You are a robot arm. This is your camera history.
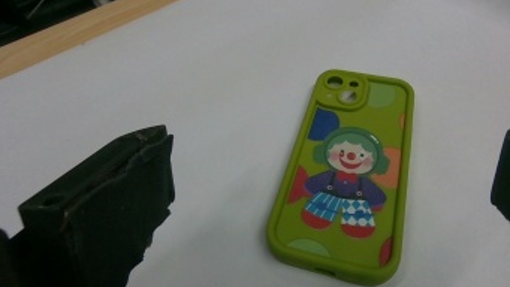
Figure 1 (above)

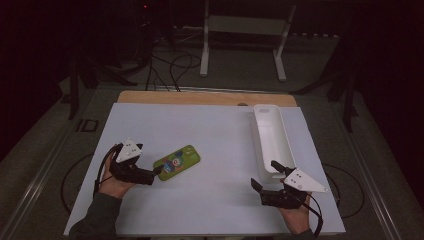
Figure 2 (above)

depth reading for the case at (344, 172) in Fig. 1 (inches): 8.1
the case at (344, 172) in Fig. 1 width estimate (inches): 2.9
